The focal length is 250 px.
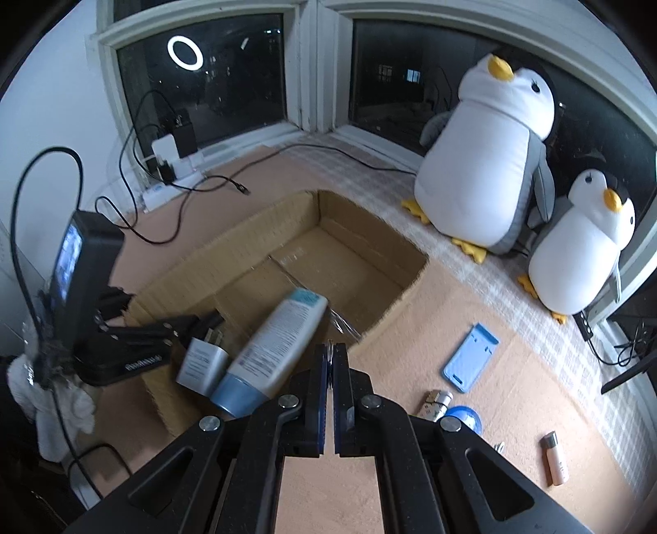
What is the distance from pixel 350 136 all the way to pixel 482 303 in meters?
0.463

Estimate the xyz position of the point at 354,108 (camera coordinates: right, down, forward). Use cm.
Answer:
(5.8, -42.0, 49.5)

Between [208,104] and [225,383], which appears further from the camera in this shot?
[208,104]

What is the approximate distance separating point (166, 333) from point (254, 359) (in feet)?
0.264

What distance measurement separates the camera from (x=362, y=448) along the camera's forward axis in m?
0.065

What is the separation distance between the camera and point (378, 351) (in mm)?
235

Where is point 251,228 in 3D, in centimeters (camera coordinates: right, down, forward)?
(-8.3, -6.1, 25.7)

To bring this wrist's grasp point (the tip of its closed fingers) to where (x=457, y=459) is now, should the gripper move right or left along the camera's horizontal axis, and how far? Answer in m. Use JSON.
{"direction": "right", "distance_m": 0.032}

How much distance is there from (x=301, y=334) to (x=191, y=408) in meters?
0.123

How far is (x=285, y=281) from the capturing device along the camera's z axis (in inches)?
10.79

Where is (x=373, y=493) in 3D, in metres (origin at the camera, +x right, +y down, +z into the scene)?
(0.036, 0.174, 0.156)

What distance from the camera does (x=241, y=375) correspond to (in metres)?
0.181

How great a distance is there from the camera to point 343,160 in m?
0.459

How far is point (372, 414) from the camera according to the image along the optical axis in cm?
7.1

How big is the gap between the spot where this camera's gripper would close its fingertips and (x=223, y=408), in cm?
10.4

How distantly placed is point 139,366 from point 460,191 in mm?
370

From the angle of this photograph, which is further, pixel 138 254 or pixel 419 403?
pixel 138 254

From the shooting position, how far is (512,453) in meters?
0.162

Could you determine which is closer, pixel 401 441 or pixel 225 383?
pixel 401 441

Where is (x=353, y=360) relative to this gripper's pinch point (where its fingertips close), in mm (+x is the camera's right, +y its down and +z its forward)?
(21, 34, 100)

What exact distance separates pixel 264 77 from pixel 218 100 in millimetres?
119

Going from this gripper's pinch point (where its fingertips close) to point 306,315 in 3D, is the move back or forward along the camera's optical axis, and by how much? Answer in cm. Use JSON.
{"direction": "forward", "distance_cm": 9.7}

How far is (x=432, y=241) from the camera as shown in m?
0.327

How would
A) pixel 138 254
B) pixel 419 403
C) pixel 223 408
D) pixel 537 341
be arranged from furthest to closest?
1. pixel 138 254
2. pixel 537 341
3. pixel 419 403
4. pixel 223 408

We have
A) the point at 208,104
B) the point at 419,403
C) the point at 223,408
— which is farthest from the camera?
the point at 208,104

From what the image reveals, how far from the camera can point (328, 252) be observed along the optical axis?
298mm

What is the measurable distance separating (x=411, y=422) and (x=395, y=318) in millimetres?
191
